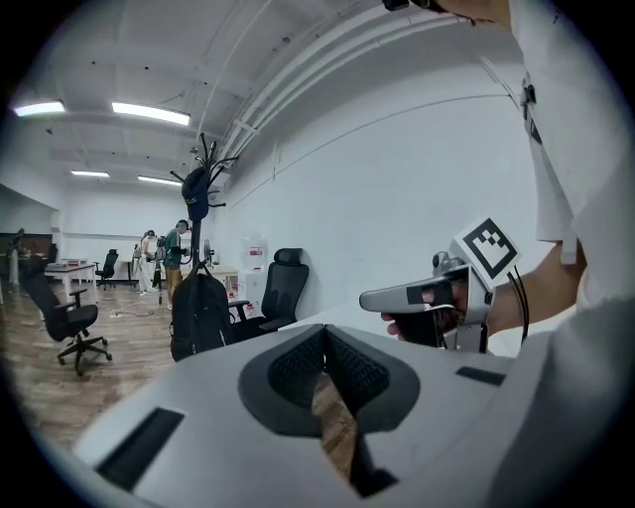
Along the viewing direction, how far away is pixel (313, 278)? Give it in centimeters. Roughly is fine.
About 131 centimeters from the camera.
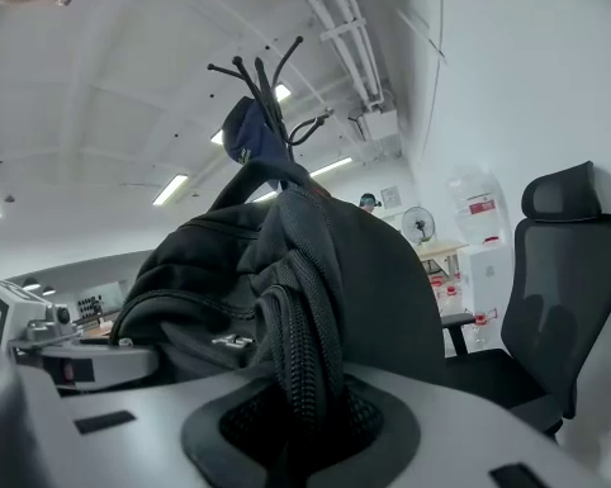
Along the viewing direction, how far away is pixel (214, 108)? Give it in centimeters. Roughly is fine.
About 253 centimeters from the camera.
